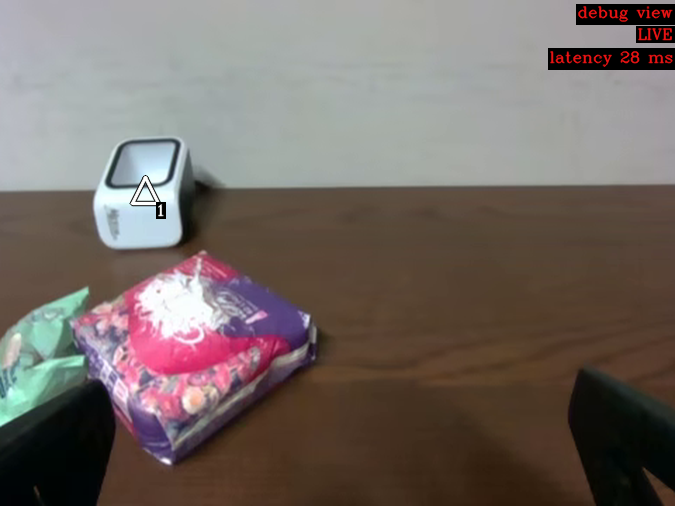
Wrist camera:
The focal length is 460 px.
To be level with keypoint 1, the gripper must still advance 36.2 centimeters.
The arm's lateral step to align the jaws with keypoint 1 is 18.7 centimeters left.
